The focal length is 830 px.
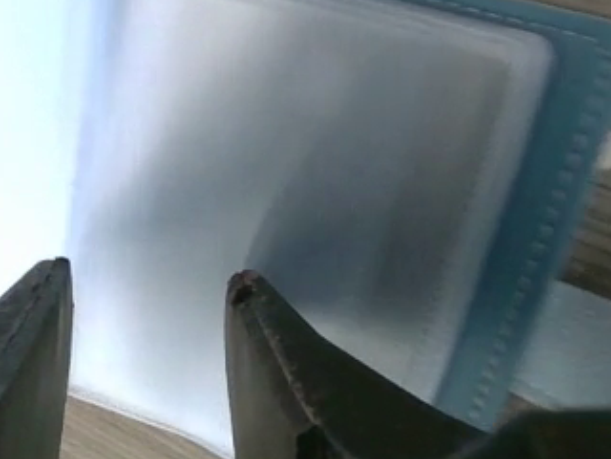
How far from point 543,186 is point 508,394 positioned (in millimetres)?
37

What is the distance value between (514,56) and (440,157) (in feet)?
0.063

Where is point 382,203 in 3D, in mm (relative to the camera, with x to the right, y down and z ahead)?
(12, -4, 142)

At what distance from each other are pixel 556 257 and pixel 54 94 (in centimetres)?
9.4

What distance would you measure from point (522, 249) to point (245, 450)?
0.055 m

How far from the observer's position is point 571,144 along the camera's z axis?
0.131 metres

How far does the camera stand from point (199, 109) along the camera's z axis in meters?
0.147

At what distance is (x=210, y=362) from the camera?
167 mm

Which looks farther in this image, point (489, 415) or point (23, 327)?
point (489, 415)

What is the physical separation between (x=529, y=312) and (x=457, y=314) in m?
0.011

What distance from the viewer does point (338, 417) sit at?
0.272 ft

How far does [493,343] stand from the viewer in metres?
0.145

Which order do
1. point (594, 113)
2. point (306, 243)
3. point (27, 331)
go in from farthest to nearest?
point (306, 243)
point (594, 113)
point (27, 331)

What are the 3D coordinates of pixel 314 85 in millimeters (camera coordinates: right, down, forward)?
(1, -24, 138)

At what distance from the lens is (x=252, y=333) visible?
4.39 inches

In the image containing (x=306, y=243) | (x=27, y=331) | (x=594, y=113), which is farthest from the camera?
(x=306, y=243)

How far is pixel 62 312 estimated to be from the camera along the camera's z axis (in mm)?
130

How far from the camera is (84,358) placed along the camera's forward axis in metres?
0.177

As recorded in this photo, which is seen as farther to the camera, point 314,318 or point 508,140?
point 314,318

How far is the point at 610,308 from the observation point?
13.8 centimetres

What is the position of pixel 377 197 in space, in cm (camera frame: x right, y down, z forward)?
(1.1, -0.5, 14.2)

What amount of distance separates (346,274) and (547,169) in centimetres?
3.7

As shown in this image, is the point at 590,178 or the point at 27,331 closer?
the point at 27,331
